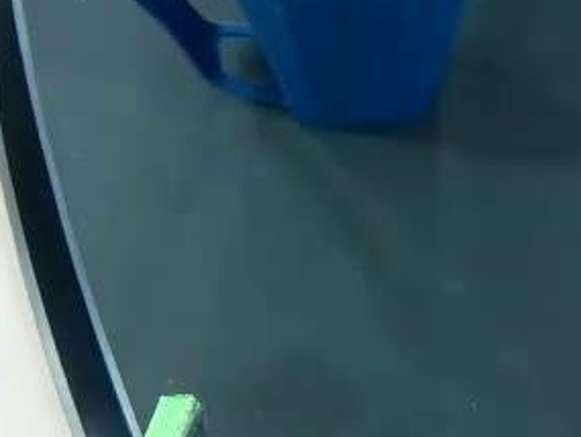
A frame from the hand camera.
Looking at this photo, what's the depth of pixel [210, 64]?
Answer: Around 24 centimeters.
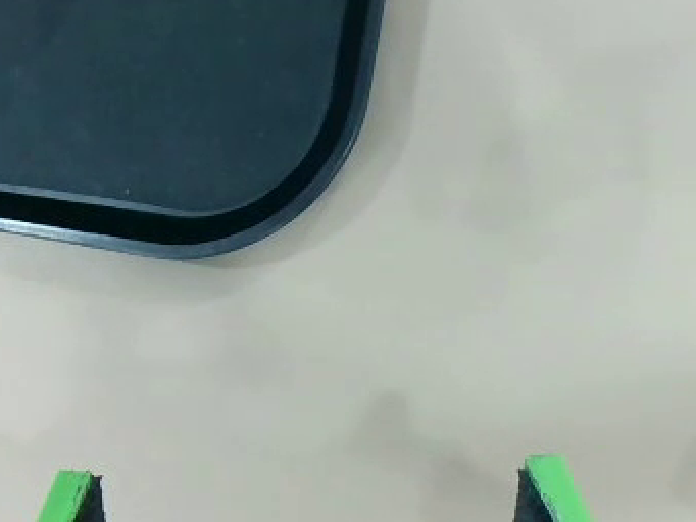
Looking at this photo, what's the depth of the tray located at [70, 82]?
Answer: Around 25 centimeters.
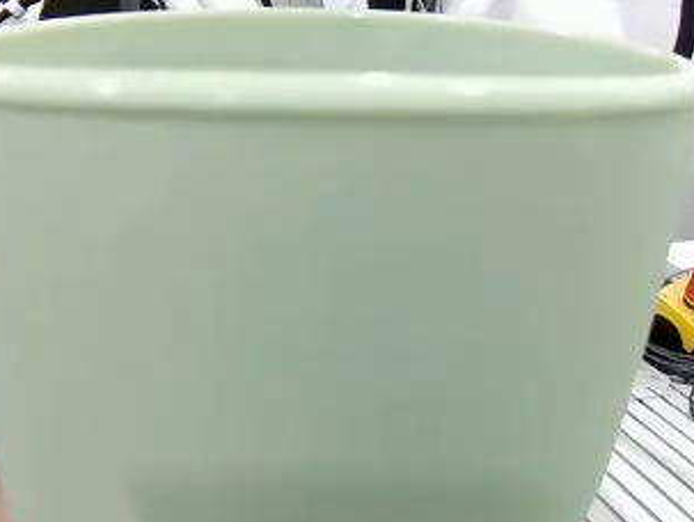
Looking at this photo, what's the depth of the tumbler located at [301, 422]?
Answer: Around 6 centimeters.
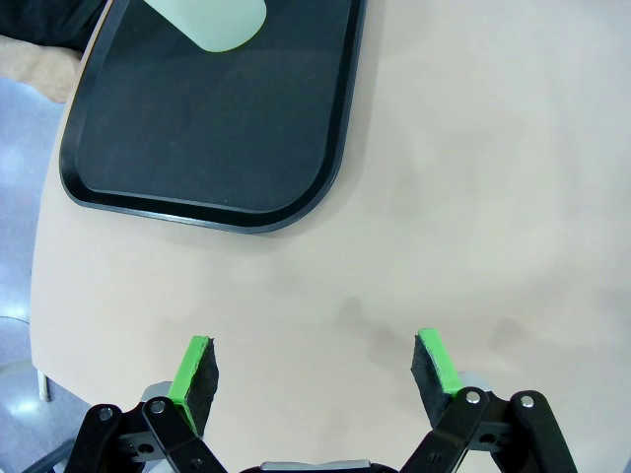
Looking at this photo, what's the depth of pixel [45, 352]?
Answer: Around 28 centimeters.
